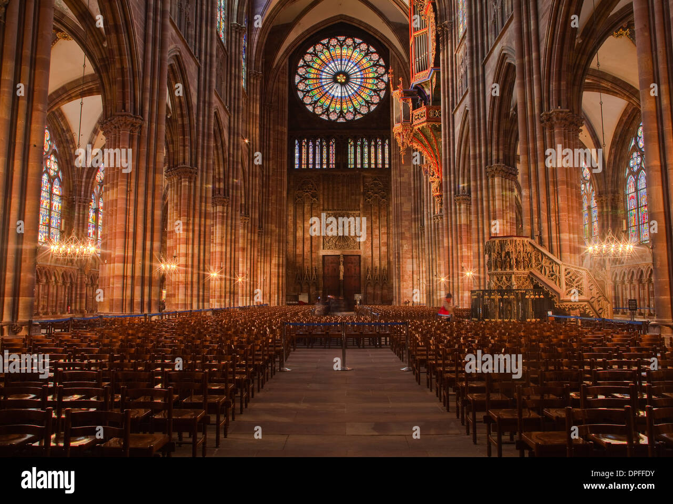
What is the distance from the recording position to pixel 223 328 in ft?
35.1

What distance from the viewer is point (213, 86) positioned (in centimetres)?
2450

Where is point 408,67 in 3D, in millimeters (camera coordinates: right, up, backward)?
(6980, 17985, -45230)

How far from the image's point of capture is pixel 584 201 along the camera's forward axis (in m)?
33.9

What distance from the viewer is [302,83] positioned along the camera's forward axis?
49323 mm

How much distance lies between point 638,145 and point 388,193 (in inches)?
899

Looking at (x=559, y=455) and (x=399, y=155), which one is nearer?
(x=559, y=455)

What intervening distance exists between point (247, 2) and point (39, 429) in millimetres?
36822

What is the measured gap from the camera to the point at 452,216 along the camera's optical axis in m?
27.4

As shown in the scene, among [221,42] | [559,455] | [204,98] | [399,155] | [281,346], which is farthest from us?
[399,155]

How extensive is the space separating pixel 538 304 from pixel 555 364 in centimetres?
1005

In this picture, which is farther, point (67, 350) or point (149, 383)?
point (67, 350)

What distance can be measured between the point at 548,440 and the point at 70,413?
342 centimetres

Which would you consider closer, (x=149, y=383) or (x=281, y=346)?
(x=149, y=383)

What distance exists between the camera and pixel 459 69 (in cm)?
2714

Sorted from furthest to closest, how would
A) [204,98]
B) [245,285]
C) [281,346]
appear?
1. [245,285]
2. [204,98]
3. [281,346]

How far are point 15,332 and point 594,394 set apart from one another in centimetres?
1085

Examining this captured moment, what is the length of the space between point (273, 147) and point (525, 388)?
43595 mm

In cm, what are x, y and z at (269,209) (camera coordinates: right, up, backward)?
(-633, 404, -4430)

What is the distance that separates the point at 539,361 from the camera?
5.33 meters

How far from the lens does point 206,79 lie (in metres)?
24.1

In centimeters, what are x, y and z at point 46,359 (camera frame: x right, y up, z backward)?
(-364, -136, -586)

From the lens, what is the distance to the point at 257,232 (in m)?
39.8
